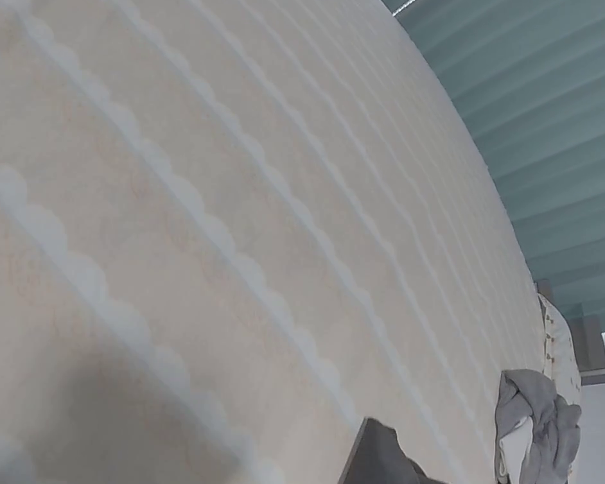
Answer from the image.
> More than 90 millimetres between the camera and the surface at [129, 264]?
yes
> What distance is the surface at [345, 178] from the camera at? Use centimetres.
32.2 centimetres
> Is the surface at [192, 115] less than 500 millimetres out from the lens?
yes
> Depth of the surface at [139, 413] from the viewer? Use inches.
4.7 inches
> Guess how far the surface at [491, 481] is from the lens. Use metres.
0.421 metres
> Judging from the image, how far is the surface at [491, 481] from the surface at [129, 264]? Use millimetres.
591 millimetres
